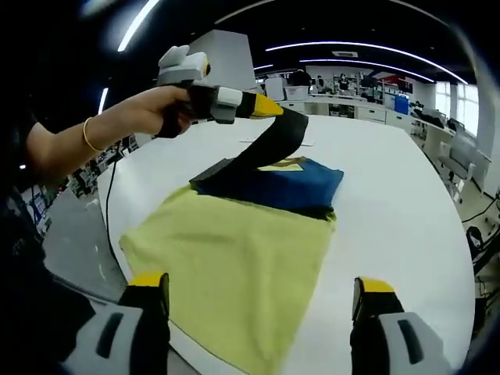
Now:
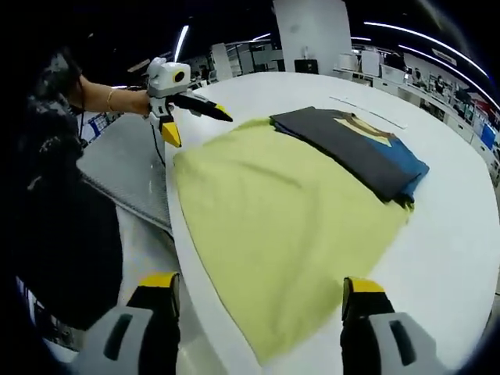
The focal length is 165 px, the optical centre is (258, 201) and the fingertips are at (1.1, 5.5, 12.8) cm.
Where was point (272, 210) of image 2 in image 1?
[216, 268]
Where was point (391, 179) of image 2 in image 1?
[309, 200]
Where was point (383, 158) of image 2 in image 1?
[297, 185]
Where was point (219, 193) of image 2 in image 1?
[169, 266]
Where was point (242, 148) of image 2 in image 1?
[174, 219]
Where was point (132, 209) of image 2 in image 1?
[100, 299]
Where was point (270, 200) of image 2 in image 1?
[211, 260]
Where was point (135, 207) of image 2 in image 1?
[102, 296]
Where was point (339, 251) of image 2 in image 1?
[282, 279]
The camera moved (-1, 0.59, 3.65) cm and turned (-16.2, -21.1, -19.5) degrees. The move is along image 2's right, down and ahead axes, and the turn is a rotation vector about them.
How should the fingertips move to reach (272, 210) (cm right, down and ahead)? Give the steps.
Match in image 1: (216, 268)
Lens distortion: small
With the camera's turn undone = (216, 268) rotated by (16.2, 21.1, 19.5) degrees = (267, 211)
Shift in x = 267 - 272 = -5 px, too small to triangulate
Estimated depth: about 18.8 cm
Right of the camera = (x - centre x) * depth / focal length = (272 - 258) * 18.8 / 165 = 1.6 cm
Down from the camera = (y - centre y) * depth / focal length = (210 - 201) * 18.8 / 165 = 1.0 cm
Offset = (right, down, depth) - fingertips = (1.6, 1.0, 18.8) - (1.1, 5.5, 12.8) = (0.5, -4.5, 6.0) cm
Between the fingers? no
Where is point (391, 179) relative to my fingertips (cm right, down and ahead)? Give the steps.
Match in image 1: (309, 200)
Lens distortion: too large to triangulate
Estimated depth: about 18.0 cm
Right of the camera: about 19.2 cm
Down from the camera: about -3.2 cm
Offset = (right, down, depth) - fingertips = (19.2, -3.2, 18.0) - (1.1, 5.5, 12.8) = (18.1, -8.7, 5.2) cm
Between the fingers? no
